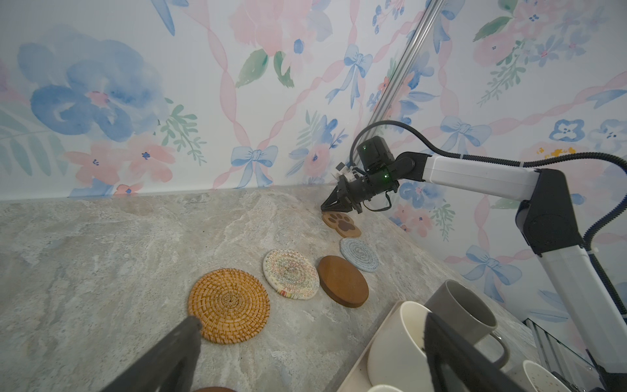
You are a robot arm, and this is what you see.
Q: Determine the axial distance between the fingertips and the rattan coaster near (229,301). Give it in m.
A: Along the gripper's pointing direction, the rattan coaster near (229,301) lies ahead of the fingertips by 0.149 m.
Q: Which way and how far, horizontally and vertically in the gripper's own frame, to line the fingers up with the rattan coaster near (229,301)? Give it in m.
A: The sideways and vertical offset from the gripper's axis to the rattan coaster near (229,301) is 0.104 m left and 0.159 m down.
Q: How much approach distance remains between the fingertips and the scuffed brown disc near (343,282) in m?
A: Counting only the direction the gripper points, the scuffed brown disc near (343,282) is ahead of the jaw tips by 0.246 m.
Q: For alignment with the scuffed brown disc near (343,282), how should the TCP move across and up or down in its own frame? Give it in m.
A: To line the gripper up with the scuffed brown disc near (343,282) in its own frame, it should move 0.069 m right and 0.227 m down.
